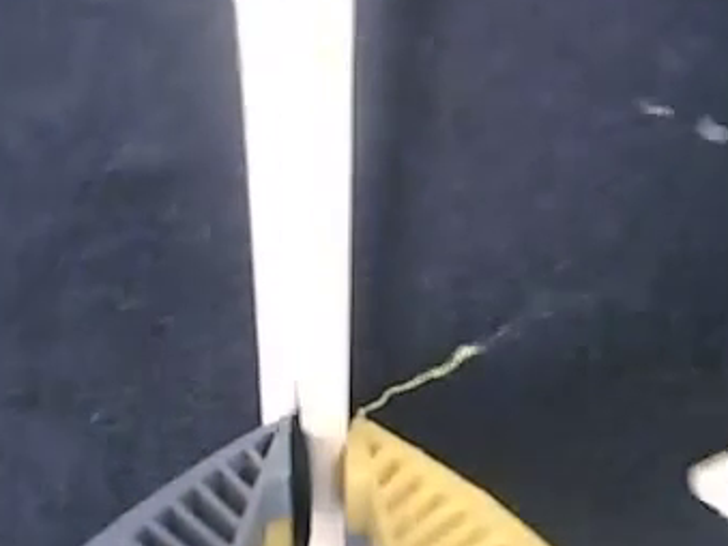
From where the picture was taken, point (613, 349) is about 5 in away.
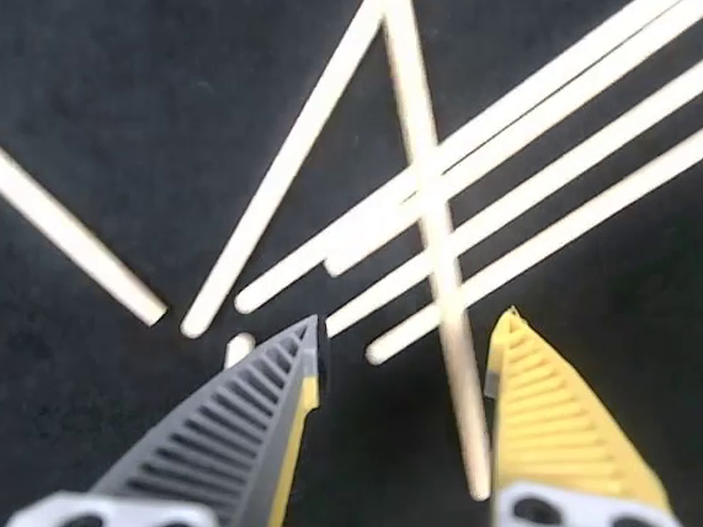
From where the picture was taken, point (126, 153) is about 5 in away.
